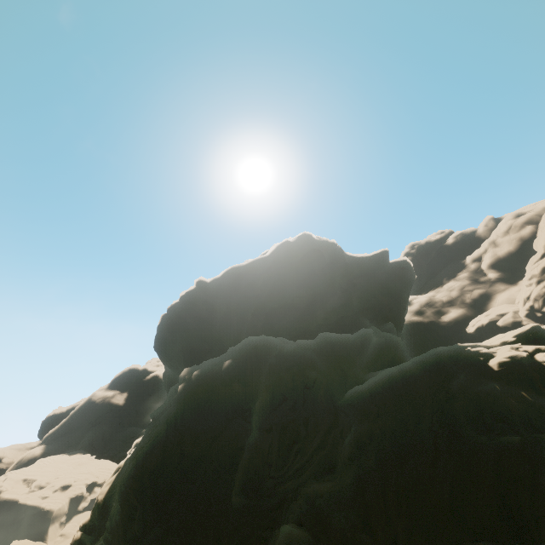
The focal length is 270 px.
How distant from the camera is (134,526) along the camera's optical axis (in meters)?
18.2

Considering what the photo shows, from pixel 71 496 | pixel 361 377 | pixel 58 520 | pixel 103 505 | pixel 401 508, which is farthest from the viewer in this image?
pixel 71 496

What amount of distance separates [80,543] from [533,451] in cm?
5125

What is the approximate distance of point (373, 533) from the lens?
14984 mm

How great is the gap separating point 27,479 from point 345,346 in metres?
84.3

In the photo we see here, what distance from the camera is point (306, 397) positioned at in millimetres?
20188

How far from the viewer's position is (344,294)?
148 feet

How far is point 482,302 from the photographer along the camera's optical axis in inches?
2899

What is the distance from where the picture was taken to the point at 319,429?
19.8 meters

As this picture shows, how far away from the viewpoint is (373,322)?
144ft

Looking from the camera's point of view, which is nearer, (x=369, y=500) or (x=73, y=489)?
(x=369, y=500)

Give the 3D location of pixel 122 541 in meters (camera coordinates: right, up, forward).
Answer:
(-10.37, -18.53, 18.80)

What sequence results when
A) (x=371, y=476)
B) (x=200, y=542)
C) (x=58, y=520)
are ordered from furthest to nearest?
(x=58, y=520) → (x=200, y=542) → (x=371, y=476)

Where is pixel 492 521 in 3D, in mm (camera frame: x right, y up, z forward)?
(10969, -12411, 13578)

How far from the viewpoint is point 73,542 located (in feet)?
118

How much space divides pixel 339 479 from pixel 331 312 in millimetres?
26567

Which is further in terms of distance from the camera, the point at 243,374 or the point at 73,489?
the point at 73,489

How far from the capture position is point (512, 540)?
13.2 meters

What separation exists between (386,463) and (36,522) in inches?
2981

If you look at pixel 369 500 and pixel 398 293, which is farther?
pixel 398 293

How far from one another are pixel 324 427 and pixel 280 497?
17.9ft

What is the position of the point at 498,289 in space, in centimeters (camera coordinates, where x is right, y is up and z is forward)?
(5979, -462, 7206)

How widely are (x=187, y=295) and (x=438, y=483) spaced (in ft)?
143
